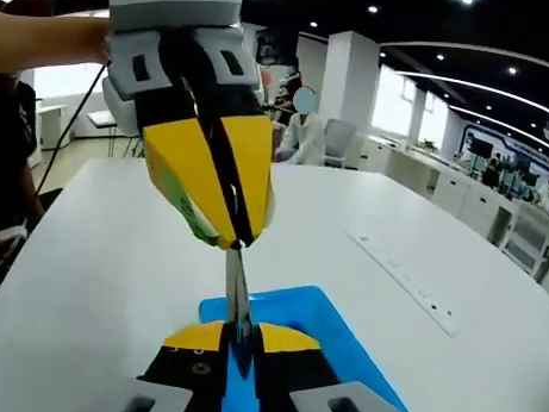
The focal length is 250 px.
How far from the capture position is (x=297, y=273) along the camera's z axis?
34.2cm

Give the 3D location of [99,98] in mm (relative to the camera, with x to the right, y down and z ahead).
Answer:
(-2928, -1897, 3262)

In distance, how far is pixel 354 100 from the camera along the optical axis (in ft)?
12.865

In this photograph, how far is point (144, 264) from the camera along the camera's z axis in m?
0.286

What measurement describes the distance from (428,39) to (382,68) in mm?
1582

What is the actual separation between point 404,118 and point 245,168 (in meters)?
6.108

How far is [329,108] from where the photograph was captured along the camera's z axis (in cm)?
411.3

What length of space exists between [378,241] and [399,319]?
0.215 meters

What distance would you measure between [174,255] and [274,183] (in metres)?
0.397

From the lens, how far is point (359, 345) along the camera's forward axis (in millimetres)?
180

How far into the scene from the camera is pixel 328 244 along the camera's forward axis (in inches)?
16.91

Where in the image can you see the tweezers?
[235,281]

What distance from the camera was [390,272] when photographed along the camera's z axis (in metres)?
0.383

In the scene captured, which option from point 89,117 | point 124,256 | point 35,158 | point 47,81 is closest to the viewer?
point 124,256

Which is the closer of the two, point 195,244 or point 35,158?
point 195,244

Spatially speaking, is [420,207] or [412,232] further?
[420,207]

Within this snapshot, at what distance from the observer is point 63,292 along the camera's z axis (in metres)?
0.198

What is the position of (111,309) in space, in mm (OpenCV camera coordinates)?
(-168, 109, 208)
